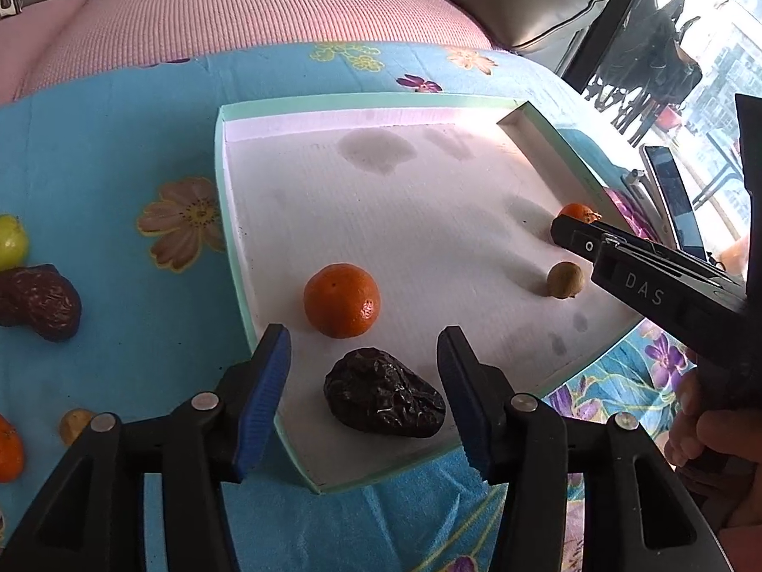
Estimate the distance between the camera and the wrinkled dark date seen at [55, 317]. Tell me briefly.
Around 5.0 inches.
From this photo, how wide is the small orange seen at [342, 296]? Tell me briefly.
1.4 inches, roughly.
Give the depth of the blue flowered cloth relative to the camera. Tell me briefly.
Estimated at 8.3 inches.
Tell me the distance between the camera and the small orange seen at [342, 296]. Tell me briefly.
Depth: 6.2 inches.
